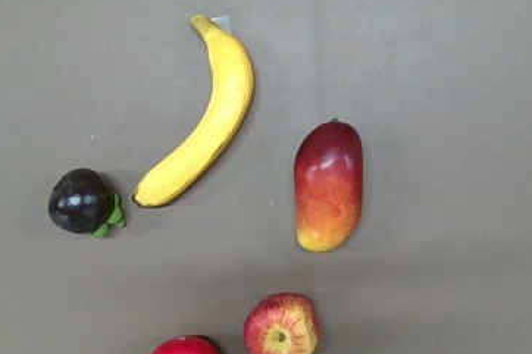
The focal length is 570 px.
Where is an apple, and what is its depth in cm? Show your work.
Position in the image: (282, 326)
Opposite edges: (243, 331), (318, 331)
Apparent size = 318 − 243 = 75 px
Real size ≈ 6.9 cm
Depth = focal length × real size / apparent size = 570 × 6.9 / 75 = 52.4 cm
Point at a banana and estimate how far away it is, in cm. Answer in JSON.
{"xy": [184, 165], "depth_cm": 53.4}
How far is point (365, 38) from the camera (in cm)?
54.1
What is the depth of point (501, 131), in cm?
53.9
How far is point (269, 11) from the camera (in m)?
0.545
